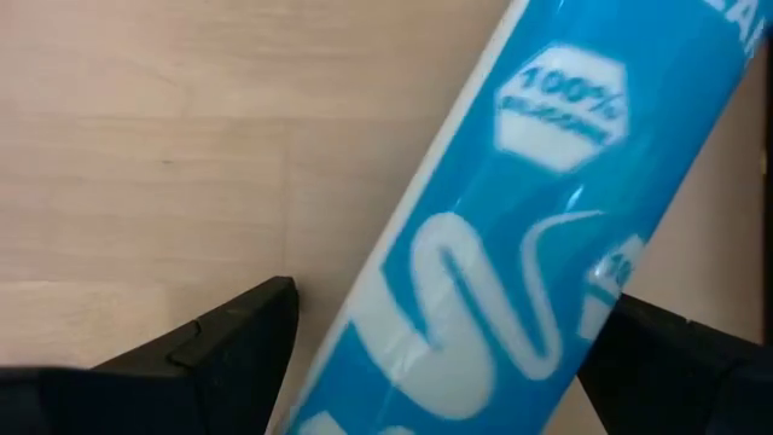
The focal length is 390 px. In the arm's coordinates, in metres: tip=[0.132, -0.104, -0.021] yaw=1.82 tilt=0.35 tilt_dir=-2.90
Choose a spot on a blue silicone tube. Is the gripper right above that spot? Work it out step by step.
Blue silicone tube: pixel (500, 266)
Going straight down, the gripper lands at: (426, 287)
Offset right in the image ≈ 0.009 m
Offset up in the image ≈ 0.011 m
Image right, in the arm's axes = (cos(yaw), sin(yaw)) = (cos(1.82), sin(1.82)) = (-0.247, 0.969)
Image up, in the arm's axes = (-sin(yaw), cos(yaw)) = (-0.969, -0.247)
Move = offset right × image right + offset up × image up = 0.009 × (-0.247, 0.969) + 0.011 × (-0.969, -0.247) = (-0.013, 0.006) m
New position = tip + move = (0.132, -0.104) + (-0.013, 0.006) = (0.119, -0.098) m
Distance to move = √((-0.013)² + 0.006²) = 0.014 m
Lined up (within 0.02 m)? 0.014 < 0.02, so yes
